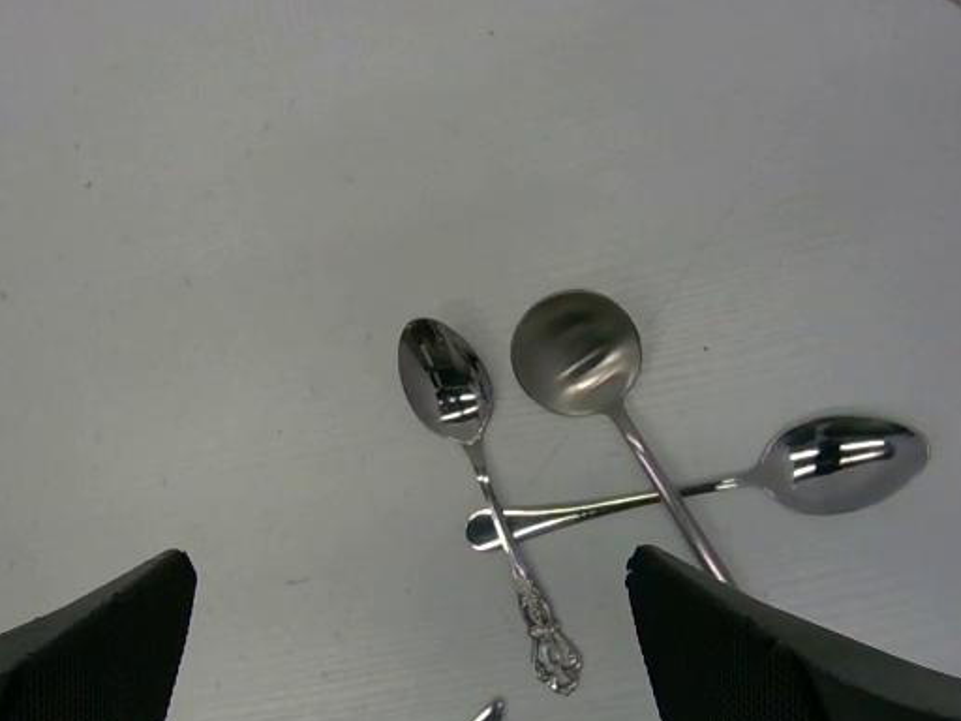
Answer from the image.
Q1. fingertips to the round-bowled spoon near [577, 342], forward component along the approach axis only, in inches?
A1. 4.9 inches

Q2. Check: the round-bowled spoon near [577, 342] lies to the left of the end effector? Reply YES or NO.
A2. NO

